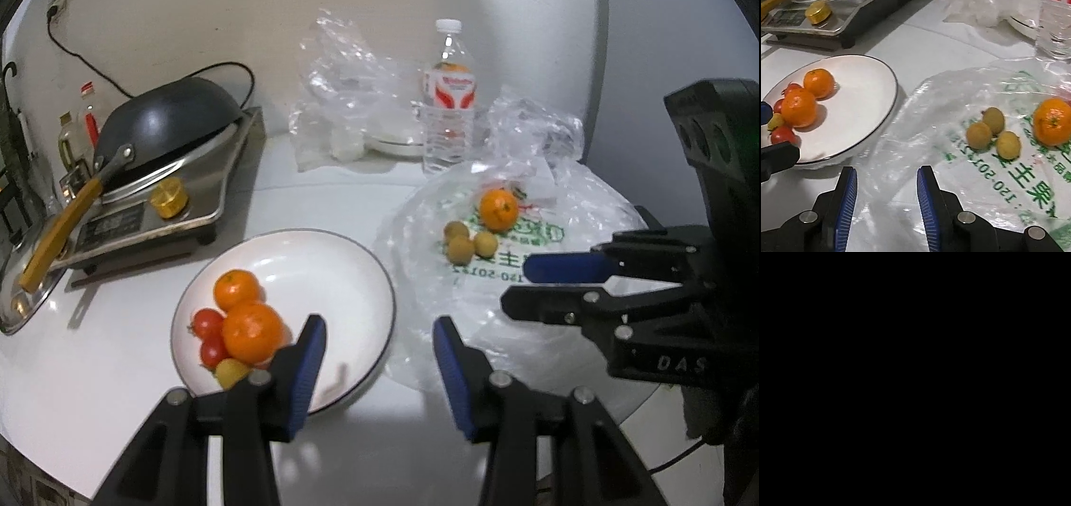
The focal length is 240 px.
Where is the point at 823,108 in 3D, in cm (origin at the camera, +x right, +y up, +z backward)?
(-11.1, 2.0, -26.7)

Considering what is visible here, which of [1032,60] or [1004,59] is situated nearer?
[1032,60]

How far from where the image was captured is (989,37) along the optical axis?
36.3 cm

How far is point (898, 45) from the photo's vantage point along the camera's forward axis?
1.204 ft

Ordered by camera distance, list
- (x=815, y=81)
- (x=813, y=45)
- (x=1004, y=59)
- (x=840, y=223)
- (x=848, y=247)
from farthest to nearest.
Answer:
1. (x=813, y=45)
2. (x=1004, y=59)
3. (x=815, y=81)
4. (x=848, y=247)
5. (x=840, y=223)

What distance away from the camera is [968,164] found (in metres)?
0.211

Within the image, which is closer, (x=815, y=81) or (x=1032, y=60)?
(x=1032, y=60)

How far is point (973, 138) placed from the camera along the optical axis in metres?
0.208

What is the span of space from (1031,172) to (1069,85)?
3.55 inches

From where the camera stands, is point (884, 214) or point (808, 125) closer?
point (884, 214)

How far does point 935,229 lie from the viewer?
0.081 metres

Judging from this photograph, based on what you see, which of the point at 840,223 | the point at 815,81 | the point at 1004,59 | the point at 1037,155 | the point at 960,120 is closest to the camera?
the point at 840,223

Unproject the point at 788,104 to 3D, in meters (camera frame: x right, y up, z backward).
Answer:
(-0.135, 0.022, -0.225)

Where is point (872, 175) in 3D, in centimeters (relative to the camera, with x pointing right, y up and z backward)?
(-3.7, -4.3, -20.0)

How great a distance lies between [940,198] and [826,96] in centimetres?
22.8

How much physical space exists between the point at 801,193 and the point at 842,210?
0.477ft

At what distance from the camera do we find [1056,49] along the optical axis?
0.249 meters

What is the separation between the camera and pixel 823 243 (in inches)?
2.66

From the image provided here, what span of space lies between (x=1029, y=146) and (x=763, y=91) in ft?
1.263

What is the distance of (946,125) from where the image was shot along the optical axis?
0.770 feet

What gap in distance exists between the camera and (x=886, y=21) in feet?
1.448

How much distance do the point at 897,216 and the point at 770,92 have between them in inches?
8.93

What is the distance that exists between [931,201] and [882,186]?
0.368 feet
